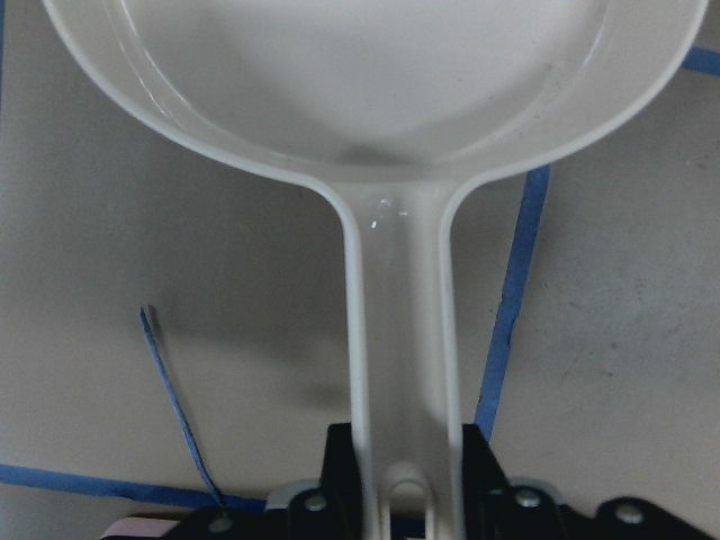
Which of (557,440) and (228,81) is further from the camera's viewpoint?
(557,440)

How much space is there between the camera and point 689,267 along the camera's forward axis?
0.244m

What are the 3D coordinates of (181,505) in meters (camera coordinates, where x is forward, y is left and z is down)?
(0.256, 0.089, 0.115)

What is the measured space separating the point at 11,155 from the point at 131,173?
5.1 centimetres

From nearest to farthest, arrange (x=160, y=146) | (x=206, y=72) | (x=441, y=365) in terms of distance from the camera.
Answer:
(x=441, y=365) < (x=206, y=72) < (x=160, y=146)

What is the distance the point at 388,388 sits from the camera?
14.7 centimetres

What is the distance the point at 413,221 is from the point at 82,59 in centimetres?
11.0

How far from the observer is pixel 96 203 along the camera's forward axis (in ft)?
0.754

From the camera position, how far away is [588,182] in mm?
236

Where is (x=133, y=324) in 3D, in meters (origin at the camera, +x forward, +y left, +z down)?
(0.240, 0.106, 0.024)

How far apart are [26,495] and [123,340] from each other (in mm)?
94

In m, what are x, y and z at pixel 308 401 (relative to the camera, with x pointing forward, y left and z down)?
(0.249, 0.026, 0.062)

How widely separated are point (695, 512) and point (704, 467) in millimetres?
25

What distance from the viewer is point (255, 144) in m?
0.197

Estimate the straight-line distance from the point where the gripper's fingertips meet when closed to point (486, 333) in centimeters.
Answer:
10.1

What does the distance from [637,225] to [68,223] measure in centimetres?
25.7

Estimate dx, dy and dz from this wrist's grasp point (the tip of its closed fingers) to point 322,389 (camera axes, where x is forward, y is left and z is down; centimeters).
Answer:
(8.8, 3.2, -0.1)

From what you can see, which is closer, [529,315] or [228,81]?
[228,81]

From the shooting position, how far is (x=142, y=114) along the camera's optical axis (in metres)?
0.151

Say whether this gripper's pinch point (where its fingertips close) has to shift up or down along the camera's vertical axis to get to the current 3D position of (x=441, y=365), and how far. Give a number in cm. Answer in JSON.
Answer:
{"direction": "up", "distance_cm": 3.2}

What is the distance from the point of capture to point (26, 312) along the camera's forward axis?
237 millimetres

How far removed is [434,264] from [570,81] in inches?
4.23

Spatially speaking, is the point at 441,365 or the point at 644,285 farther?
the point at 644,285

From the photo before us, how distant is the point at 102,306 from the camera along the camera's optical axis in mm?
238

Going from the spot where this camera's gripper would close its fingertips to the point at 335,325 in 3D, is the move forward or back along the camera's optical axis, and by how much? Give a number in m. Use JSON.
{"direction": "forward", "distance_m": 0.082}

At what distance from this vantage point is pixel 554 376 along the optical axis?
0.251 m

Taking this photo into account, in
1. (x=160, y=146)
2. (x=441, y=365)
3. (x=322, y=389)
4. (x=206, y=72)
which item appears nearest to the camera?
(x=441, y=365)
